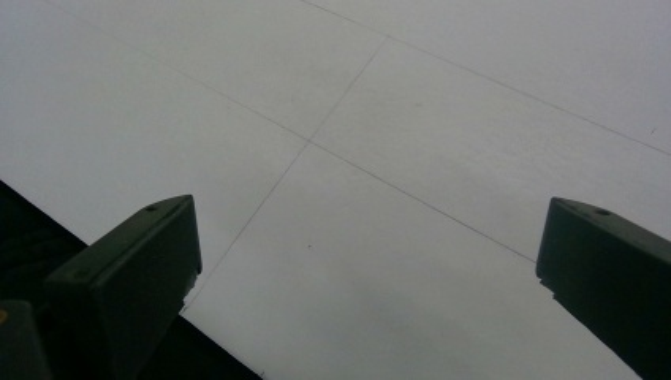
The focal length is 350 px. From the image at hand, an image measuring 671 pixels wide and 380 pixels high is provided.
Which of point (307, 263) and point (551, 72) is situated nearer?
point (307, 263)

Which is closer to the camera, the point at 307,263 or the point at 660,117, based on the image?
the point at 307,263

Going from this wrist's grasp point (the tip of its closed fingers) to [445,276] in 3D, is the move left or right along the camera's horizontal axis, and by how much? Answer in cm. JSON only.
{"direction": "right", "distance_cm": 4.4}

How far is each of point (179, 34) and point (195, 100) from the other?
0.192ft

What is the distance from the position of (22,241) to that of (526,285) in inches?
10.09

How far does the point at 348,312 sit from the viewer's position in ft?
0.524

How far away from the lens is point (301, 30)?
22.8cm

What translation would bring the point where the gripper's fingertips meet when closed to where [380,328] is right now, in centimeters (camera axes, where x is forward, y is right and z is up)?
(4.4, 1.2, -5.7)

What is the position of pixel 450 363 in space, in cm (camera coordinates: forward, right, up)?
(15.0, 5.1, -7.6)

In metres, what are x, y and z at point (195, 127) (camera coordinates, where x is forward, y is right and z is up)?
(0.201, -0.082, 0.036)

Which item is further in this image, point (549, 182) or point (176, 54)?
point (176, 54)

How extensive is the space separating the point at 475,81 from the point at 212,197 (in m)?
0.167

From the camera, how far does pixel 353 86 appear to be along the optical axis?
0.686 ft

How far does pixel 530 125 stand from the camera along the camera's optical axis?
0.637 ft

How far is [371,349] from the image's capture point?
6.05 inches

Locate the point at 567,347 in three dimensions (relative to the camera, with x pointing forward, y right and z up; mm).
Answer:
(151, 103, -70)

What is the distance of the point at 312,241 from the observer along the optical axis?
0.173m

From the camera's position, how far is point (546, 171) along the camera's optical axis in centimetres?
18.3

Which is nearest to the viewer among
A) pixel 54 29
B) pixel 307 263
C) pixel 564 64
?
pixel 307 263

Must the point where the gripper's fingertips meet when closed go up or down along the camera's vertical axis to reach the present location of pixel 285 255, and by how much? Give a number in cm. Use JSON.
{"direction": "down", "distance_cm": 2.6}

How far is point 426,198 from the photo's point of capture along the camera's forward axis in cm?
18.0

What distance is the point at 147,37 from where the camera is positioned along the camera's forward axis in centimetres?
23.1

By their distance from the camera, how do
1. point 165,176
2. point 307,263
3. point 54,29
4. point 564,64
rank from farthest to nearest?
point 54,29 → point 564,64 → point 165,176 → point 307,263

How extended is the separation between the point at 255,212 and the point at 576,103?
7.61 inches

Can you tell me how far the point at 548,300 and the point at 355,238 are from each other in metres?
0.094

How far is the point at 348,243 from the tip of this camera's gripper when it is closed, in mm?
63

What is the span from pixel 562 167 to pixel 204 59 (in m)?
0.222
